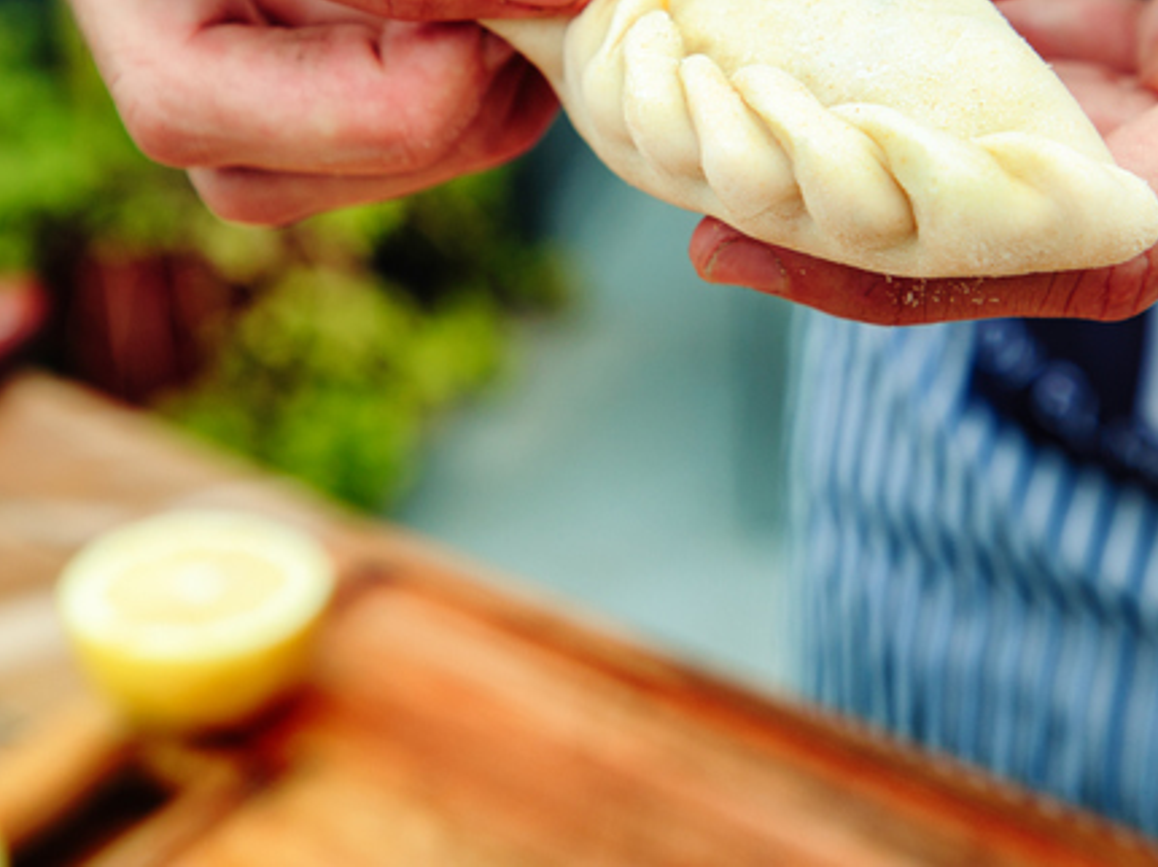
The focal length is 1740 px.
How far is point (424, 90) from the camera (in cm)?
27.5
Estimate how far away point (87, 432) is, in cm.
48.7
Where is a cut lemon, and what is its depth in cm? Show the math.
Position in the image: (195, 615)
Opposite edges: (68, 634), (329, 593)
Span in pixels = sqrt((329 - 68)^2 + (634 - 593)^2) = 264 px
Physical span ≈ 5.9 cm
Depth = focal length * physical span / span in pixels = 1740 * 5.9 / 264 = 38.9 cm
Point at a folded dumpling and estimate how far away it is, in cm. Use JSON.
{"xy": [830, 87], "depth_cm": 25.4}
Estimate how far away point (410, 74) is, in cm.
27.5
